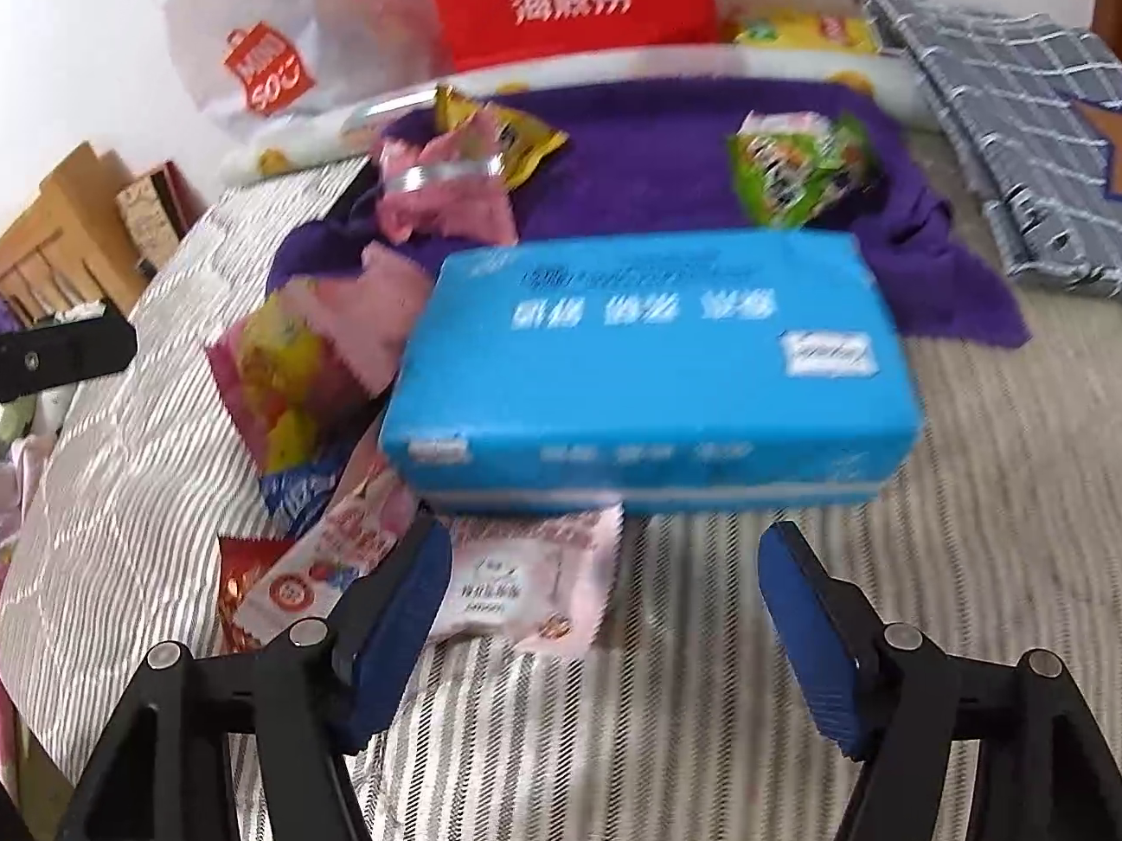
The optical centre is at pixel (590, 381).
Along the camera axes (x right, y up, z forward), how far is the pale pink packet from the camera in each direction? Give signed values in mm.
(-25, -61, 150)
